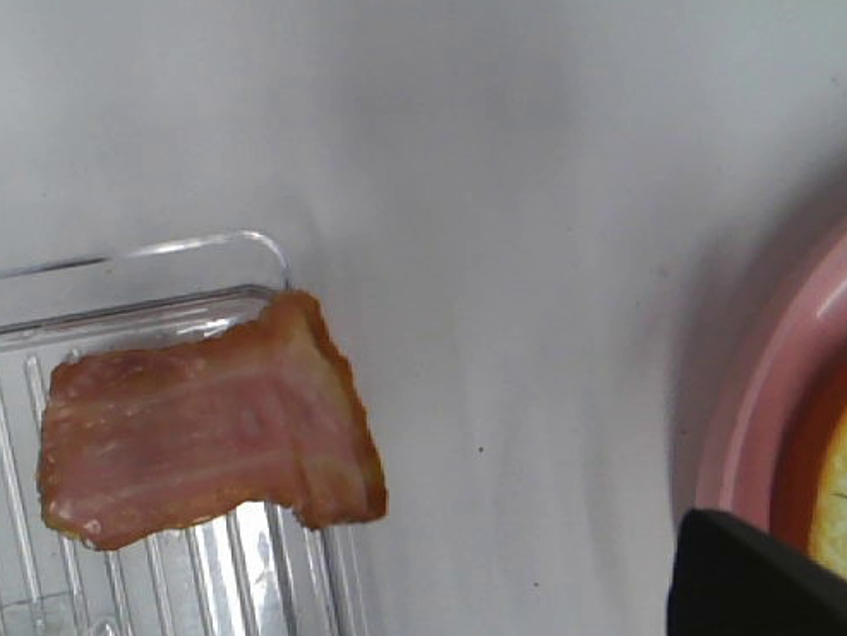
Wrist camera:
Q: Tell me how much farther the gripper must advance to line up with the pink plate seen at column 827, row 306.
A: 10.6 centimetres
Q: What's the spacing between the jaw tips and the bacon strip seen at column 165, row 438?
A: 10.5 centimetres
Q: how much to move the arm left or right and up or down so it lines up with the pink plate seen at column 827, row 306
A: right 12.9 centimetres, up 0.6 centimetres
